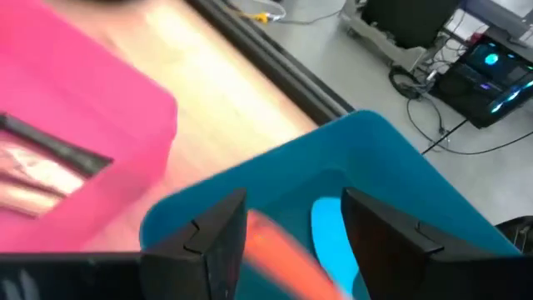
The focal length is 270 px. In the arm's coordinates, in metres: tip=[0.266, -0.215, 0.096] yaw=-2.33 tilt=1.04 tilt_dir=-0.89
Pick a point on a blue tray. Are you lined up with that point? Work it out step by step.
Blue tray: at (391, 158)
Spot straight below the gripper: (251, 264)
Offset right in the picture ≈ 0.108 m
Offset up in the picture ≈ 0.081 m
Picture right, in the arm's axes = (cos(yaw), sin(yaw)) = (cos(-2.33), sin(-2.33)) = (-0.688, -0.725)
Picture up, in the arm's axes = (-sin(yaw), cos(yaw)) = (0.725, -0.688)
Move = offset right × picture right + offset up × picture up = 0.108 × (-0.688, -0.725) + 0.081 × (0.725, -0.688) = (-0.016, -0.134) m
Goal = tip + move = (0.266, -0.215) + (-0.016, -0.134) = (0.250, -0.349) m
Distance to move = √((-0.016)² + (-0.134)²) = 0.135 m
Lined up (within 0.02 m)? 0.135 ≥ 0.02, so no
